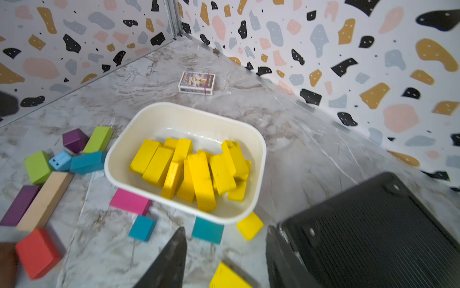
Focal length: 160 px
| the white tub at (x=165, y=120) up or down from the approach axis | Down |
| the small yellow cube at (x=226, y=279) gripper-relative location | Left: 0.2 cm; down: 16.7 cm; forward: 5.8 cm |
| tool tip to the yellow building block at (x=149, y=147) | 25.1 cm |
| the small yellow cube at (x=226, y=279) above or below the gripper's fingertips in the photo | Below |
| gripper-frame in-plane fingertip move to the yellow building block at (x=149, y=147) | Left: 14.4 cm; down: 5.1 cm |
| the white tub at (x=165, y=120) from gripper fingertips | 28.9 cm |
